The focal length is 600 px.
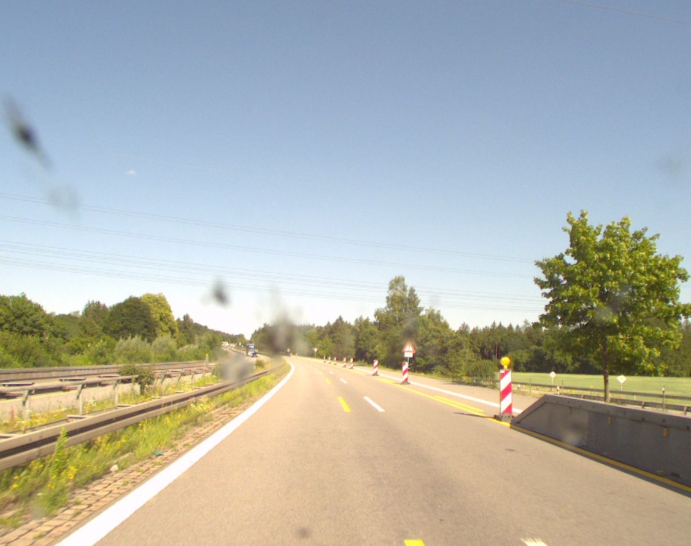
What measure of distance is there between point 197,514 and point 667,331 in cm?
2348

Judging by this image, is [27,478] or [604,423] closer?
[27,478]

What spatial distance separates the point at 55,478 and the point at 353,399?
1448 cm

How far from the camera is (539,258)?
26156mm

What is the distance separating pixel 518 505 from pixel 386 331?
7193 cm

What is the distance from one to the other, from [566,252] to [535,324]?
11.2 ft

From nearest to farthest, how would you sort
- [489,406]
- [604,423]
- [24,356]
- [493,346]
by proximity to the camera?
[604,423] < [493,346] < [489,406] < [24,356]

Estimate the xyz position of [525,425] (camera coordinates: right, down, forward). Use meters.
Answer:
(3.67, 3.13, 12.20)

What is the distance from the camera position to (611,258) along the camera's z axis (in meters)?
24.2

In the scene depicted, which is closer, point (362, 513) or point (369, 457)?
point (362, 513)

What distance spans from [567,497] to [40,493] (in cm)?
546

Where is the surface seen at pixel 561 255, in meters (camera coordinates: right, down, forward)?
(9.08, -0.63, 26.21)

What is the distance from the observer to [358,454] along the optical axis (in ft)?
28.9

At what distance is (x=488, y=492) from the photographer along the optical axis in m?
6.30

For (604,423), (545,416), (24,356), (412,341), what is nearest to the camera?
(604,423)

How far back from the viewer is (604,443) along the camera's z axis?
907cm

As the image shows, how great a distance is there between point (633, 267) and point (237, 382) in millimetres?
17119

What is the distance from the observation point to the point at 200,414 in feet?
44.6

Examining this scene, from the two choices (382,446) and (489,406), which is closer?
(382,446)

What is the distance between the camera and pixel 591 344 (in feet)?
86.1

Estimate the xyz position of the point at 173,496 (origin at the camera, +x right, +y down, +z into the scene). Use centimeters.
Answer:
(-185, 237, 604)

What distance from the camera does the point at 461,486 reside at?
6482 mm

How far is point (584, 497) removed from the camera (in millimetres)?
6036
